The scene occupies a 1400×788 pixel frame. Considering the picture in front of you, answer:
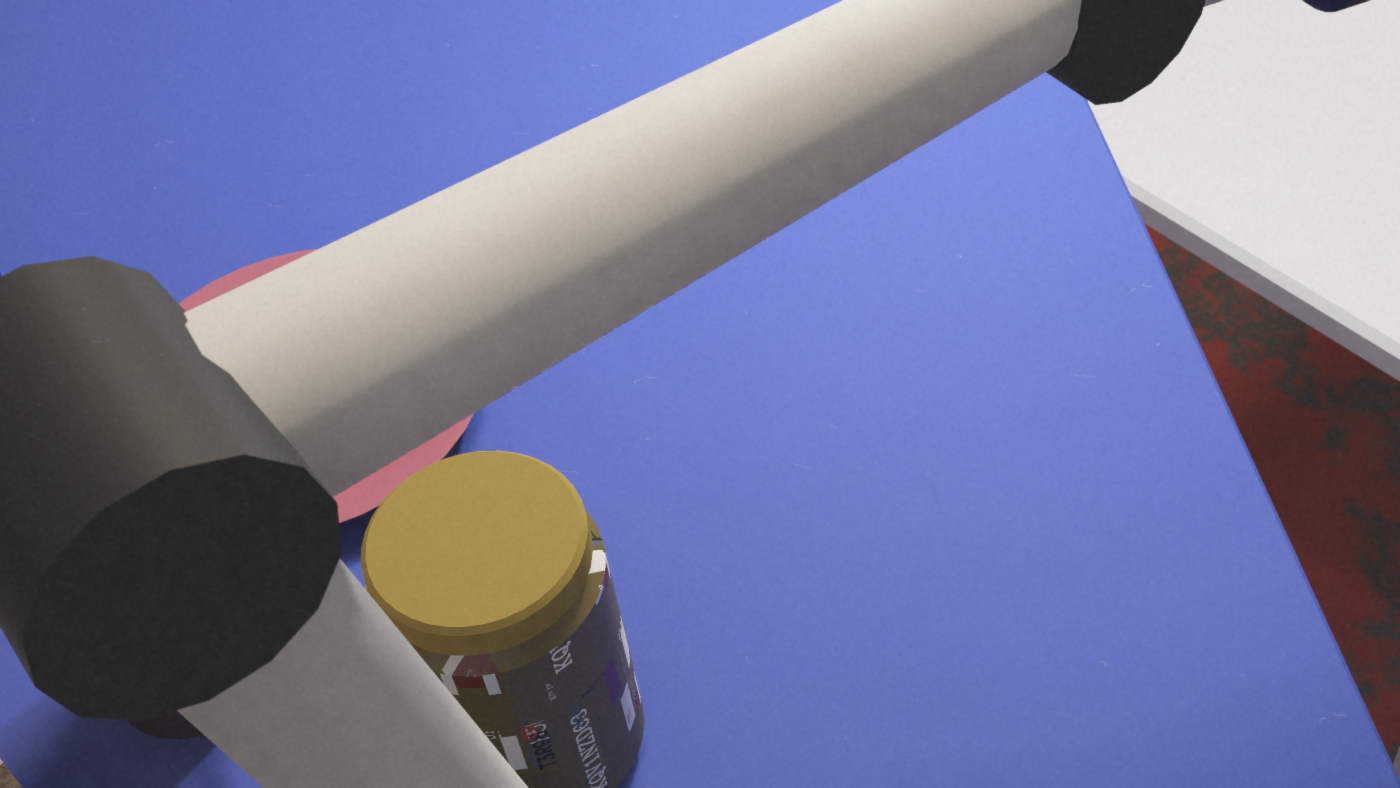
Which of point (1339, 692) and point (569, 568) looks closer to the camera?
point (569, 568)

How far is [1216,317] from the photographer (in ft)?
5.95

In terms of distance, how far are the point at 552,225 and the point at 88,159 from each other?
0.65 metres

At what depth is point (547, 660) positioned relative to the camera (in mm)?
586

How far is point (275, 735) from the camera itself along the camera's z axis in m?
0.34

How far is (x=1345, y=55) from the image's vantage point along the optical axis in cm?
135.6

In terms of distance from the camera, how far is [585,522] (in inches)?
23.33

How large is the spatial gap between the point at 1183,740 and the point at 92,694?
0.46m

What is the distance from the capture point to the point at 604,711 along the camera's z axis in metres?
0.63

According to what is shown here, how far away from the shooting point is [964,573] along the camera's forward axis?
2.343 ft

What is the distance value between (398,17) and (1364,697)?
1.00 meters

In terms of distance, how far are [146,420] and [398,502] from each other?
326mm

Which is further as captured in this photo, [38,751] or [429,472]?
[38,751]

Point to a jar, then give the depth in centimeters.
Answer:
(512, 612), 57.0 centimeters

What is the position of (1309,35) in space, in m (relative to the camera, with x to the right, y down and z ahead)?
(0.455, -0.267, 1.375)

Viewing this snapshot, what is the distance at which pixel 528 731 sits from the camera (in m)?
0.61

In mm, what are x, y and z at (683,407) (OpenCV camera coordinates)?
(-7, 6, 785)

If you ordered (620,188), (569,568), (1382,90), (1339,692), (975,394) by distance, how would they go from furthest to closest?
1. (1382,90)
2. (975,394)
3. (1339,692)
4. (569,568)
5. (620,188)
